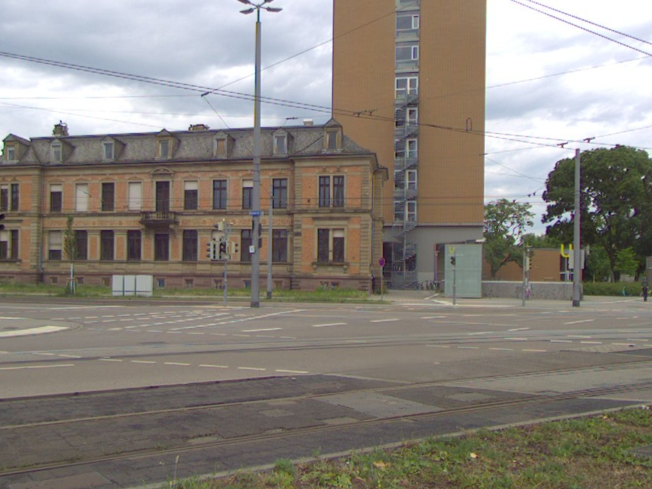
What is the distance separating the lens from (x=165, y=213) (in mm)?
52877

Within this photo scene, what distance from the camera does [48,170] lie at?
55124mm

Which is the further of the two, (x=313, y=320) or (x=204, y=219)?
(x=204, y=219)

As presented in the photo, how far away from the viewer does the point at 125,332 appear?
1535 cm

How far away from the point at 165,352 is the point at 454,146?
70.4 m

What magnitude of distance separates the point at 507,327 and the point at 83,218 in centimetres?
4447

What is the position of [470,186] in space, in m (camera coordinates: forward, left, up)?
(78.12, -16.72, 6.51)

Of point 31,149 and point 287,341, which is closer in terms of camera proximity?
point 287,341

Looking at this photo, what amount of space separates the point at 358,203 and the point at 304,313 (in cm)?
2909

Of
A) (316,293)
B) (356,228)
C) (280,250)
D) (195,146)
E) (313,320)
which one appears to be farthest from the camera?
(280,250)

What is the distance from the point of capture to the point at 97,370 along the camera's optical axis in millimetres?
9025

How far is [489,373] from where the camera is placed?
409 inches

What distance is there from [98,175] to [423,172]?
39.8 metres

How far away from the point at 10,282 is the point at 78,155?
12807 millimetres

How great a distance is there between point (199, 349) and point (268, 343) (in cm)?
214

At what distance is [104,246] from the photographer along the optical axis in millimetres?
54666

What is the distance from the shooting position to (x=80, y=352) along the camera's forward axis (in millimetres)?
11315

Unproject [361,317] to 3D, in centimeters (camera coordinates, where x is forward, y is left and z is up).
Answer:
(2163, -114, -236)

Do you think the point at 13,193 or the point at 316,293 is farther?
the point at 13,193

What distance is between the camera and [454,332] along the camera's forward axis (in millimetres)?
17539

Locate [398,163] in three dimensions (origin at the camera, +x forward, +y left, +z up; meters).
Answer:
(75.92, -8.16, 9.00)

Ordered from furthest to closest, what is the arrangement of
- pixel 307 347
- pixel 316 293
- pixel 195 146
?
pixel 195 146, pixel 316 293, pixel 307 347

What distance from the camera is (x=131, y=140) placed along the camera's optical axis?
2227 inches
